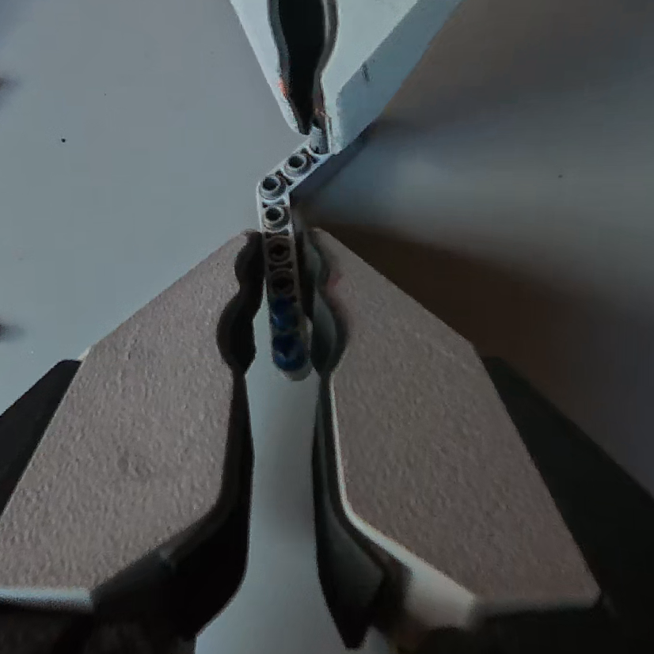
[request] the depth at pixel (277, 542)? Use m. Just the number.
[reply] 0.146
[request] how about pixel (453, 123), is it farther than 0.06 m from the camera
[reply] Yes
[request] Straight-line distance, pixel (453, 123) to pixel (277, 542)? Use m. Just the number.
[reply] 0.107
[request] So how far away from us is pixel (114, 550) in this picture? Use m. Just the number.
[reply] 0.068
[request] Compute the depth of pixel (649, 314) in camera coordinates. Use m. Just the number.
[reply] 0.148
